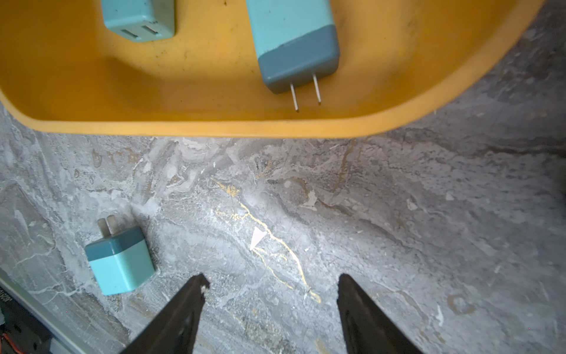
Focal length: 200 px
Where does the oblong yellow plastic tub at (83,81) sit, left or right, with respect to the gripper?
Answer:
Hmm, left.
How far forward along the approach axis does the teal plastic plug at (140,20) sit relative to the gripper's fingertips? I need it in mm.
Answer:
Estimated 90 mm.
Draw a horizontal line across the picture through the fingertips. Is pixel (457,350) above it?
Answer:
No.
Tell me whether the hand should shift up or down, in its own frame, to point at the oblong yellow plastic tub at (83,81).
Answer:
Move the gripper up.
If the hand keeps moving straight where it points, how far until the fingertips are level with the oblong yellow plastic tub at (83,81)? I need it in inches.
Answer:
3.6 in more.
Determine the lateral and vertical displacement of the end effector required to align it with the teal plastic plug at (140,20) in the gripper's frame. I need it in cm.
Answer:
Go 8.6 cm left and 11.4 cm up.
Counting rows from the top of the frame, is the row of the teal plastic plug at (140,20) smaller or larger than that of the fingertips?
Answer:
The row number is smaller for the teal plastic plug at (140,20).
